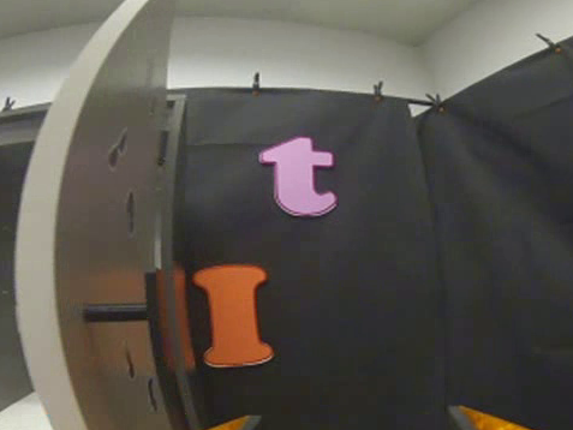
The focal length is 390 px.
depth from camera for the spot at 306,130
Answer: 111.3 cm
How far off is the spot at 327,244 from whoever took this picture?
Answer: 101.9 cm
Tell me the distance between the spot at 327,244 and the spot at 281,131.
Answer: 38.8 cm
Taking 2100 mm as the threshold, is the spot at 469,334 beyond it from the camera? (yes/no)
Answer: no
